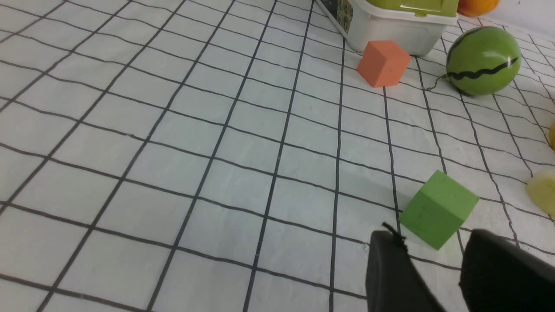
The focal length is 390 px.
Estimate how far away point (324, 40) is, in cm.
47.8
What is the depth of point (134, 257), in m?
0.22
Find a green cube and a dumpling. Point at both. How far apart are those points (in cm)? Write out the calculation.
Green cube: pixel (437, 208), depth ≈ 26.9 cm
Dumpling: pixel (544, 191), depth ≈ 34.4 cm
Gap in the image plane ≈ 12.4 cm
Depth gap = 34.4 − 26.9 = 7.5 cm
Straight-line distance = √(gap in the image plane² + depth gap²) = √(12.4² + 7.5²) = 14.5 cm
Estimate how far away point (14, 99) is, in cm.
28.7
